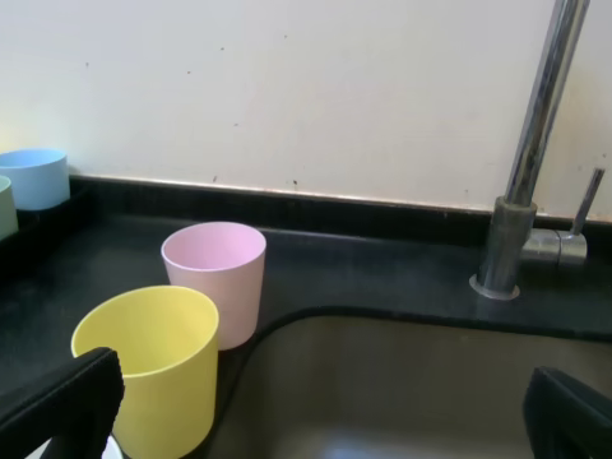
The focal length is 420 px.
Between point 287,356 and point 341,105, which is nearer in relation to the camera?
point 287,356

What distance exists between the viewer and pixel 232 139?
0.488m

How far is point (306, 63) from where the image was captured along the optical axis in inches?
17.27

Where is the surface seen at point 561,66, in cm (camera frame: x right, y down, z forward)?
(19.7, -12.5, 31.3)

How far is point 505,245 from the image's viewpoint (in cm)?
37.5

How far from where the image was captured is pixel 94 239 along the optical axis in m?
0.487

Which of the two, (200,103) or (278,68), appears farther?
(200,103)

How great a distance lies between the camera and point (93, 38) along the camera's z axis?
0.463m

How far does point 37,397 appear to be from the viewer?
75mm

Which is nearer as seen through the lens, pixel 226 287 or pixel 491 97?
pixel 226 287

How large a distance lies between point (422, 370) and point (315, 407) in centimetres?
10.6

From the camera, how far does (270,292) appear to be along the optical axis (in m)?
0.396

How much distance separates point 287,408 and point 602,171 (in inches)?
13.35

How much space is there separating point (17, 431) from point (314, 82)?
42.6 centimetres

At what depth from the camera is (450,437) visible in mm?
327

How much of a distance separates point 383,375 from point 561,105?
0.332 meters

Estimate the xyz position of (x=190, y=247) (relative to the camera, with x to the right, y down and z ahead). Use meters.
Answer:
(-0.089, 0.014, 0.326)
